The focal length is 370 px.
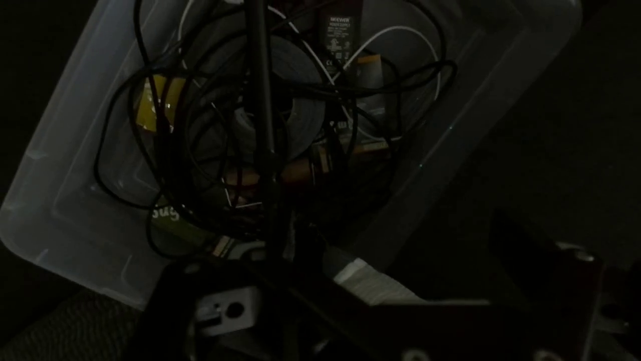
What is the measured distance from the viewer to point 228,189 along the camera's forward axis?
504mm

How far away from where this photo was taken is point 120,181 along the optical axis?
50.5cm

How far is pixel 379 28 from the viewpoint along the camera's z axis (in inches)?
18.32

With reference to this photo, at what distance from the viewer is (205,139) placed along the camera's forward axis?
1.559 ft

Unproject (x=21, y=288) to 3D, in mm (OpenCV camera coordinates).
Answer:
(-449, 157, 547)

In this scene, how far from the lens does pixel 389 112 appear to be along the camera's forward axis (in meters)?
0.51

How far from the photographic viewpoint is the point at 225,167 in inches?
19.27

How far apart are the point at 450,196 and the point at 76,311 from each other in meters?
0.52

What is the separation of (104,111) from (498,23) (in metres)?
0.48

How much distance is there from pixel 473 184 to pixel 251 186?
0.28 m

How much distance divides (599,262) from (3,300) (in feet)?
2.40

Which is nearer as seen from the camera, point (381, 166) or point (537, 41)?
point (537, 41)

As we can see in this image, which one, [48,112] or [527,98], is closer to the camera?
[48,112]

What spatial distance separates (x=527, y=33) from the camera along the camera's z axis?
42.1 centimetres

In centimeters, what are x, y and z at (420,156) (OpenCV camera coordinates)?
(12.5, -3.4, 47.8)

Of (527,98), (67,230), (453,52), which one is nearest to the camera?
(527,98)

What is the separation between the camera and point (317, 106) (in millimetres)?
433

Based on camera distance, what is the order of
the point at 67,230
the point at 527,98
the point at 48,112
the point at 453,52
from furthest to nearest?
the point at 453,52
the point at 67,230
the point at 527,98
the point at 48,112

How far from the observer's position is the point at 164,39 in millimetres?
439

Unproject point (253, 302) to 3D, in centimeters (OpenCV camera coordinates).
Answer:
(-2.2, 3.8, 11.5)

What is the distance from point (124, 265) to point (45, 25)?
11.95 inches

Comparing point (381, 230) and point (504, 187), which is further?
point (381, 230)
